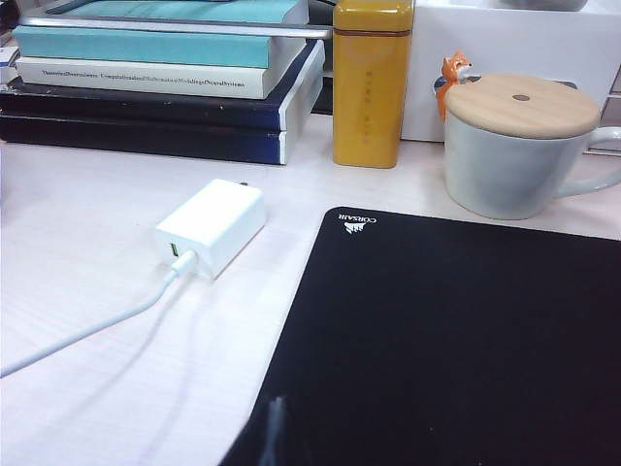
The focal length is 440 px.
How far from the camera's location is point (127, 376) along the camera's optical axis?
0.764ft

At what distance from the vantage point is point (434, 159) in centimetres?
41.3

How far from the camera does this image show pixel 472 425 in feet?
0.669

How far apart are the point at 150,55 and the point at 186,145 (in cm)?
9.2

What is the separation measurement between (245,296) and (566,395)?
0.181 metres

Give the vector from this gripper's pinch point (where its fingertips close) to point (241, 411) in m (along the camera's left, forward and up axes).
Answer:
(0.028, 0.120, -0.050)

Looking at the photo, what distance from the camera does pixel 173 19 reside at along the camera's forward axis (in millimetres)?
419

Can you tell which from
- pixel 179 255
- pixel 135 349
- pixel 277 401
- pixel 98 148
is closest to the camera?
pixel 277 401

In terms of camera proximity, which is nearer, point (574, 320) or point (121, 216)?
point (574, 320)

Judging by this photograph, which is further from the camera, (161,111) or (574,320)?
(161,111)

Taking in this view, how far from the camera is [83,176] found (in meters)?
0.404

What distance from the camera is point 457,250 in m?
0.302

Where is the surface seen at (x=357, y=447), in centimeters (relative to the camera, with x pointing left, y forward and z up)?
(-1.8, 19.7, -9.6)

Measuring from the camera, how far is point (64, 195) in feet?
1.232

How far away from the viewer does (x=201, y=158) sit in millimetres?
425

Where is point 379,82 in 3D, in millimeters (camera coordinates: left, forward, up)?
(-51, 354, 120)

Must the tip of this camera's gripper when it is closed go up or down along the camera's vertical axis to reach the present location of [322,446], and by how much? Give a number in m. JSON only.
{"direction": "down", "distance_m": 0.058}

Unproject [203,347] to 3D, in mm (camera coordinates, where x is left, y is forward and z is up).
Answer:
(63, 247, -64)

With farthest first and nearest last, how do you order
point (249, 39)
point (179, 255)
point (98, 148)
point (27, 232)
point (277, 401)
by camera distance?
1. point (98, 148)
2. point (249, 39)
3. point (27, 232)
4. point (179, 255)
5. point (277, 401)

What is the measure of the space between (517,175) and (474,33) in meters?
0.137

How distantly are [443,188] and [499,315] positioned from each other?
14.5 centimetres

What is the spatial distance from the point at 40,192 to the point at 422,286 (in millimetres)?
328

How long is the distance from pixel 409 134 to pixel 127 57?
0.929 ft

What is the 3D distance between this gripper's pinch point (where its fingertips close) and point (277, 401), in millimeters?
126

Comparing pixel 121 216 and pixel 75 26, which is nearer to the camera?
pixel 121 216

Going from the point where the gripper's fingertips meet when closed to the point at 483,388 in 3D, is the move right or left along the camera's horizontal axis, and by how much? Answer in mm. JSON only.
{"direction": "right", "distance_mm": 91}

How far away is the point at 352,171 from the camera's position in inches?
15.76
